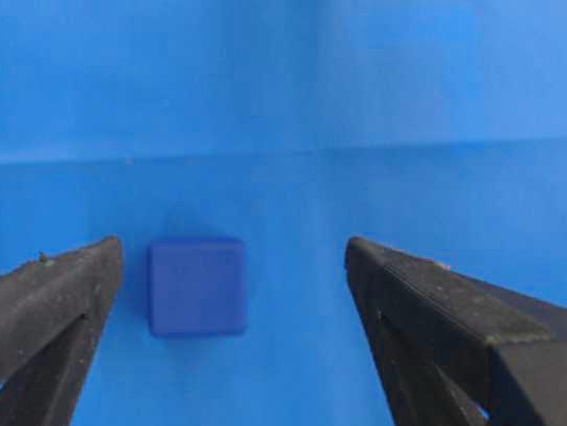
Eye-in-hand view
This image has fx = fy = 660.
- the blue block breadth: 4.0 cm
